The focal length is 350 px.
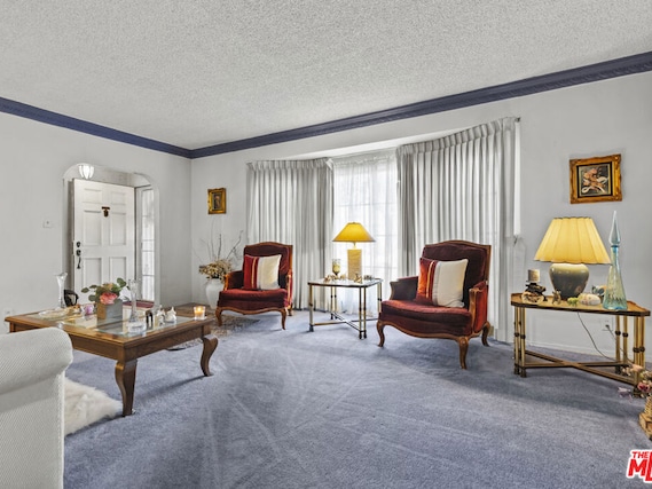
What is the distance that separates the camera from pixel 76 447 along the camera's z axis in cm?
180

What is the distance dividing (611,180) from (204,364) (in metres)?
3.86

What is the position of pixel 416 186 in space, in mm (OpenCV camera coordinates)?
(1128, -731, 4476)

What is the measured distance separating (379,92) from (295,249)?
251 centimetres

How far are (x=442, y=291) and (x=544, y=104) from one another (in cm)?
211

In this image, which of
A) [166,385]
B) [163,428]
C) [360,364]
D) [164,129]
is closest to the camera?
[163,428]

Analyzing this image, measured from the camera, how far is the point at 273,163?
5426mm

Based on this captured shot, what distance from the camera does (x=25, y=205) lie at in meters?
3.95

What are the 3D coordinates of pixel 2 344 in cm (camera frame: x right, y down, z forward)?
(-97, 30, 103)

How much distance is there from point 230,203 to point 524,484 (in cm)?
513

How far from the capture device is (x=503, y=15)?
8.32 feet

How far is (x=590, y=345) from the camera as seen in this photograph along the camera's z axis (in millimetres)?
3386

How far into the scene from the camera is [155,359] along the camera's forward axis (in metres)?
3.14

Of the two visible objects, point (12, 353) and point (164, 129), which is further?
point (164, 129)

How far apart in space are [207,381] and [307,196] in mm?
3203

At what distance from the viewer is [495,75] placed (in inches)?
137

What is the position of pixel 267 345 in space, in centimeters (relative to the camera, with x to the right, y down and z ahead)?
(-59, 101, 354)

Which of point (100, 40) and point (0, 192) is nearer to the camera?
point (100, 40)

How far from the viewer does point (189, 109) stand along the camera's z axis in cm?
418

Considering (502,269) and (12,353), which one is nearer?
(12,353)

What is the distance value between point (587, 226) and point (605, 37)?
1.53m

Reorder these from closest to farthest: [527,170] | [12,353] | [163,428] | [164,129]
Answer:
[12,353] < [163,428] < [527,170] < [164,129]

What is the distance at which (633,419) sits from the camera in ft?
7.06
